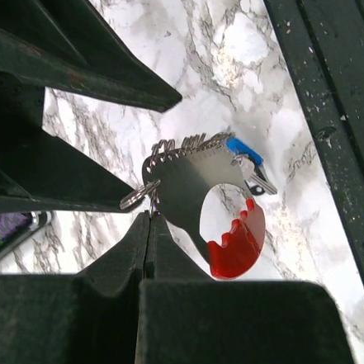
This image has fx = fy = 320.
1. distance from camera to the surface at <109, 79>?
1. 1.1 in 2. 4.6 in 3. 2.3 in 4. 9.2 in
2
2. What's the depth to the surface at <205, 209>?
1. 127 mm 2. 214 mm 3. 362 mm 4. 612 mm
3
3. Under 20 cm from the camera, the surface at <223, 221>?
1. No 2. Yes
1
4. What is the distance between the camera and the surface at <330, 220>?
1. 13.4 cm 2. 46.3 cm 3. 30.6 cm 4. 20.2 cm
3
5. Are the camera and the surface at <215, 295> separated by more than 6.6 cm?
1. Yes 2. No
2
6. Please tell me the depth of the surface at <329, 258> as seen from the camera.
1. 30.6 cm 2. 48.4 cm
1
